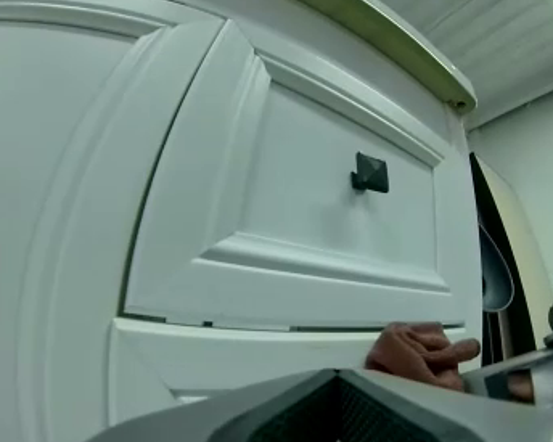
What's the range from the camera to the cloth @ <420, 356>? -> about 11.3 centimetres
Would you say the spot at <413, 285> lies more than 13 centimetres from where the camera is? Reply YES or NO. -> YES
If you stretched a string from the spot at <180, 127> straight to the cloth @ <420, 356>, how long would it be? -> about 19.9 centimetres
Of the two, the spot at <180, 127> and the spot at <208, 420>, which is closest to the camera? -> the spot at <208, 420>
